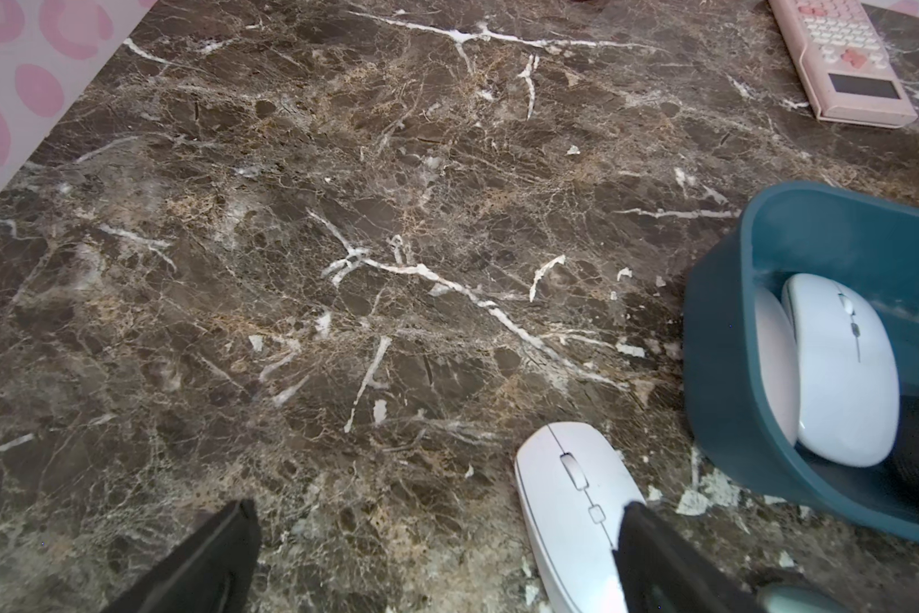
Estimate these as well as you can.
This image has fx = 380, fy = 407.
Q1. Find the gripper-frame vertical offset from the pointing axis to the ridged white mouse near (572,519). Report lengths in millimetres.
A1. Down: 74 mm.

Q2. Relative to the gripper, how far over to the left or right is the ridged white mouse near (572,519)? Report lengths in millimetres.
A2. Right: 64 mm.

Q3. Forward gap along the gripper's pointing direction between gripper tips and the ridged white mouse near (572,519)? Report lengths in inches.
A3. 2.1 in.

